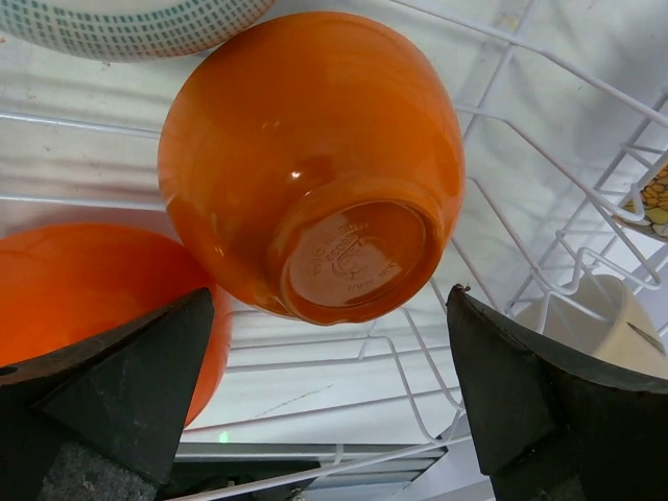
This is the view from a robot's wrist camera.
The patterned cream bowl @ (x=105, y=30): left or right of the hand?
Left
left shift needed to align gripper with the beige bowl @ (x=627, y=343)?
No
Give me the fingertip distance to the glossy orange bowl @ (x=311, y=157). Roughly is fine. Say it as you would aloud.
Six centimetres
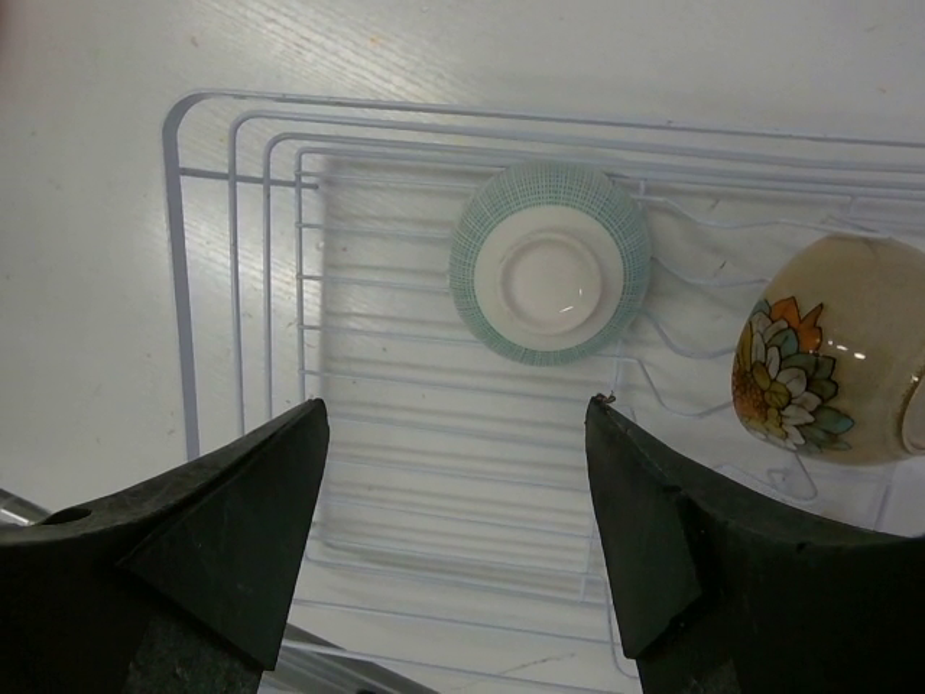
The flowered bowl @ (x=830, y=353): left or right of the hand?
Right
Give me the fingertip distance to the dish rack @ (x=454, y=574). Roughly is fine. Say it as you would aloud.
Twenty-nine centimetres
